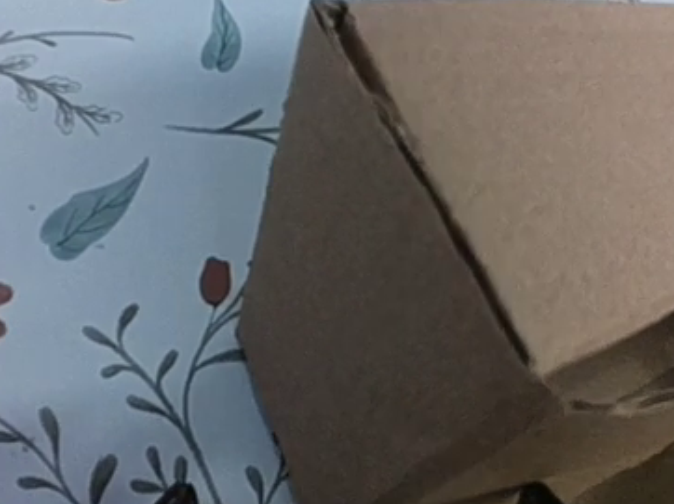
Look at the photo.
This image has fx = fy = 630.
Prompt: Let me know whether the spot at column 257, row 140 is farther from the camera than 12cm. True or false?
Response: True.

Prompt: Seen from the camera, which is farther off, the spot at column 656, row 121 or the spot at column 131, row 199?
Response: I think the spot at column 131, row 199.

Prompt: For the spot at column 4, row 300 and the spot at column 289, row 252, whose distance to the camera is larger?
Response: Probably the spot at column 4, row 300.

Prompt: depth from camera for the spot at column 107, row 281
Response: I'd say 13.7cm.

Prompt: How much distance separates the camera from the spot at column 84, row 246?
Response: I'd estimate 13.7cm.

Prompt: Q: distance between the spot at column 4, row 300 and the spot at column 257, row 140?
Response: I'd say 7.4cm.

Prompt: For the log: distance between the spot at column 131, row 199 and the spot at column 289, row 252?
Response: Estimated: 6.1cm.

